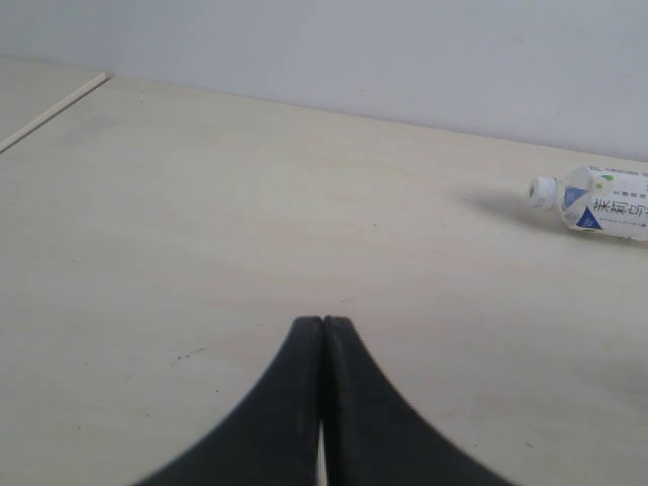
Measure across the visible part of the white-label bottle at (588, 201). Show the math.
Real size ≈ 6.1 cm
Opposite edges: (585, 231), (593, 166)
Apparent size = √((593 − 585)² + (231 − 166)²) = 65 px
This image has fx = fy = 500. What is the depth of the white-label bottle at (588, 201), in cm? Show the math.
Depth = focal length × real size ÷ apparent size = 500 × 6.1 ÷ 65 = 46.9 cm
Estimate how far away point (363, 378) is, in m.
0.088
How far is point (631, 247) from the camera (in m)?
0.479
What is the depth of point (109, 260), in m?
0.394
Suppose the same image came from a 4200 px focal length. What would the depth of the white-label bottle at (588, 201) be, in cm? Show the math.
Depth = focal length × real size ÷ apparent size = 4200 × 6.1 ÷ 65 = 394.2 cm
